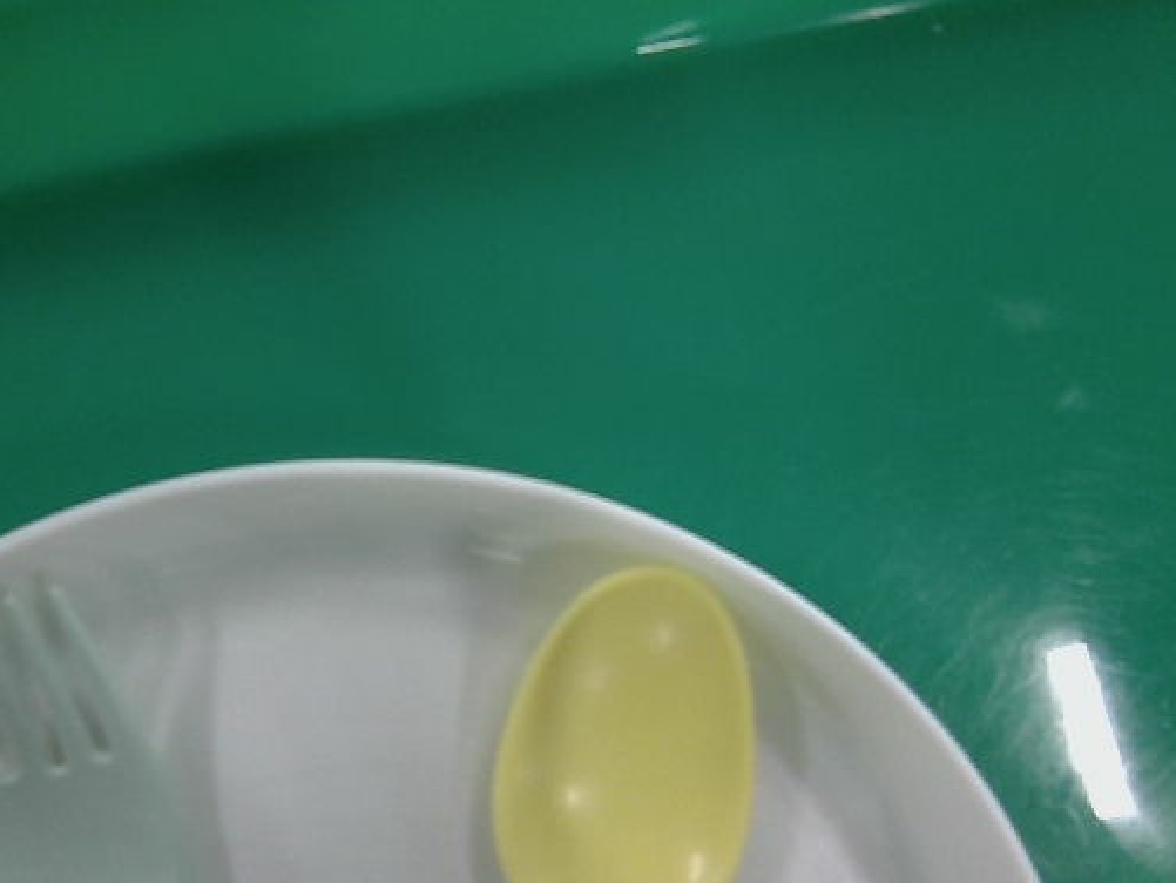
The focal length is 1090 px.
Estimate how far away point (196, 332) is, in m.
0.149
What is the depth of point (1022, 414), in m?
0.159
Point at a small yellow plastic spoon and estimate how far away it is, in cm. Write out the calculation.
Position in the image: (627, 764)
Endpoints: (491, 826), (749, 826)
Size in pixels = 749 - 491 = 258 px
Physical size: about 3.4 cm
Distance = focal length * physical size / size in pixels = 1090 * 3.4 / 258 = 14.4 cm
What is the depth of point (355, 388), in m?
0.151
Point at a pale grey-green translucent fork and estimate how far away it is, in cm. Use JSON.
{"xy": [62, 834], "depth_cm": 14.5}
